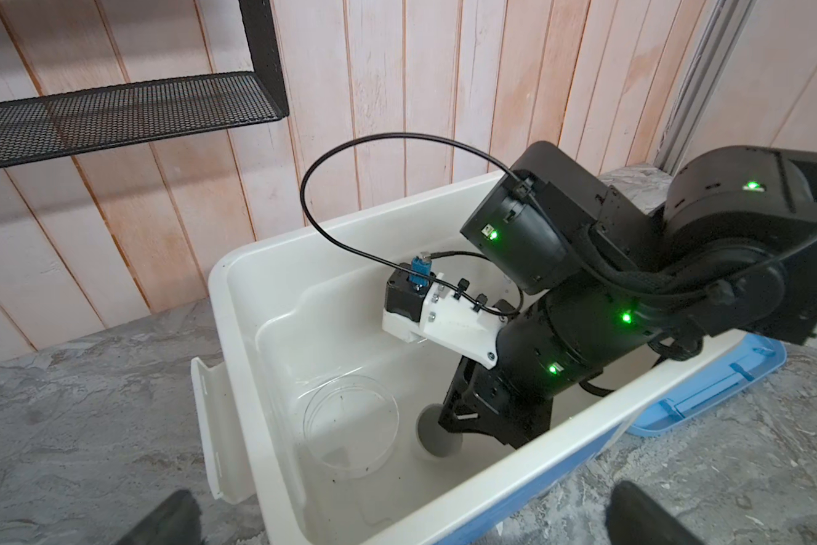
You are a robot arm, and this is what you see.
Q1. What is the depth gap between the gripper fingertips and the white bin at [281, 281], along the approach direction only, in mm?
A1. 248

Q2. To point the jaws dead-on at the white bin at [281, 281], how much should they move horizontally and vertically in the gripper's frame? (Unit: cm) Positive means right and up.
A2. (-9.8, -7.6)

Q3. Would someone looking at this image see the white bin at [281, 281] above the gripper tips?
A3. yes

